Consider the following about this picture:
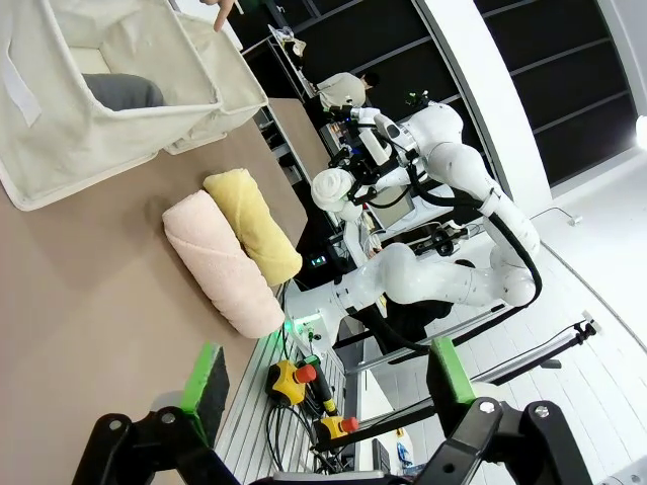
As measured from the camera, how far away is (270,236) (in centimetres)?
61.1

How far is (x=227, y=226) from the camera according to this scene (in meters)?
0.471

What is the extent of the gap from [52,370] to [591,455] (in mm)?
2686

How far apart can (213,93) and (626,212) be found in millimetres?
4501

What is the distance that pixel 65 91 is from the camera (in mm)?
206

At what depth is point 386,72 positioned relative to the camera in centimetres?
422.4

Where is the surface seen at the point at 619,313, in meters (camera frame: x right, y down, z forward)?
(2.488, 0.581, 2.338)

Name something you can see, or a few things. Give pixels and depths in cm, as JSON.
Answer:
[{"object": "grey towel", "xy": [126, 92], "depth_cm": 35.9}]

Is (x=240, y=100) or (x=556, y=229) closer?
(x=240, y=100)

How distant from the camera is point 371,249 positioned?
2706mm

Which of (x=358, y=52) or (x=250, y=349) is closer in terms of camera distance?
(x=250, y=349)

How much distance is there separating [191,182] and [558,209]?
15.601ft

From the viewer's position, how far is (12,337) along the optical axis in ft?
0.657

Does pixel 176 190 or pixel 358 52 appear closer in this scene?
pixel 176 190

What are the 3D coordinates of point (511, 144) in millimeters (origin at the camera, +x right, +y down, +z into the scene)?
(2370, -1244, 4111)

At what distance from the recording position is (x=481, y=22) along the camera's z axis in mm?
3650

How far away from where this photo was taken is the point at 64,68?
19.8 centimetres

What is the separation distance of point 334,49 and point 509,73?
2213 millimetres
